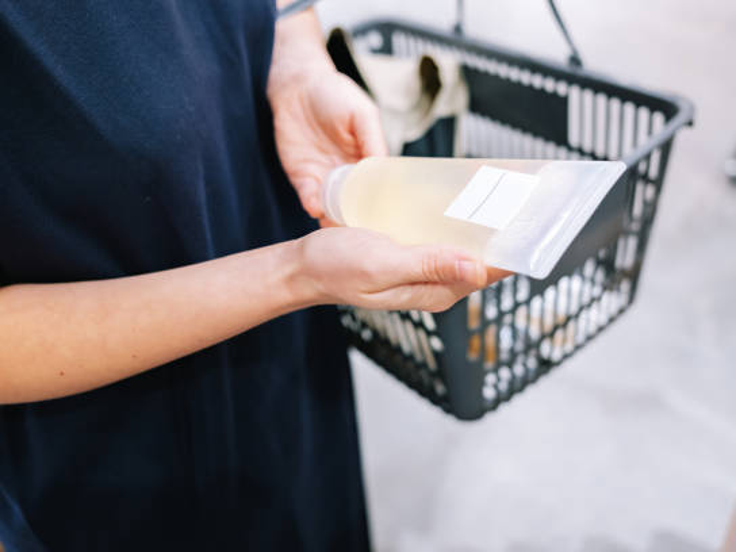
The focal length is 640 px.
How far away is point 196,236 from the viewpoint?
0.56 m

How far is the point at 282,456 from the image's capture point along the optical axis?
758mm

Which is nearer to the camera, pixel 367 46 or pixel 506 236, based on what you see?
pixel 506 236

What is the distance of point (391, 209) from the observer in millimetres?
549

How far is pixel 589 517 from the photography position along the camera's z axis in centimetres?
109

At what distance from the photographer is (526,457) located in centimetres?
119

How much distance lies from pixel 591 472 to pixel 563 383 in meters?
0.21

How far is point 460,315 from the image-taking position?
22.9 inches

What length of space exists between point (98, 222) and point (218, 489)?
35cm

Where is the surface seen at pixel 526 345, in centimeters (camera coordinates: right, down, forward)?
(17, 7, 69)

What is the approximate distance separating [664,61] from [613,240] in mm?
1927

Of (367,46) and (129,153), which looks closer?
(129,153)

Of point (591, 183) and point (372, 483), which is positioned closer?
point (591, 183)

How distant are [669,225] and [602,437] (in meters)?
0.70

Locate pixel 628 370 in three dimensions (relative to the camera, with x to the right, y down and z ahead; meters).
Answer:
(0.53, 0.19, 1.32)

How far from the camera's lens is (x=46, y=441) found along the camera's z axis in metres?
0.60

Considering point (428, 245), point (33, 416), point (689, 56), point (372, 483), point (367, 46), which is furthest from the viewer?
point (689, 56)

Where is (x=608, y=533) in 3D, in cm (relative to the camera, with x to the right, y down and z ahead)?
(40, 43, 107)

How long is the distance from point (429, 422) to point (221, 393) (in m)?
0.72

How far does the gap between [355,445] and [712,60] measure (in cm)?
210

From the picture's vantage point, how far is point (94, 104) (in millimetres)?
471

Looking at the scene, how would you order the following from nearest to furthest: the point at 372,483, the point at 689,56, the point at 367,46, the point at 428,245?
the point at 428,245
the point at 367,46
the point at 372,483
the point at 689,56

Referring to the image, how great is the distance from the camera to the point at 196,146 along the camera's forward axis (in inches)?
21.0
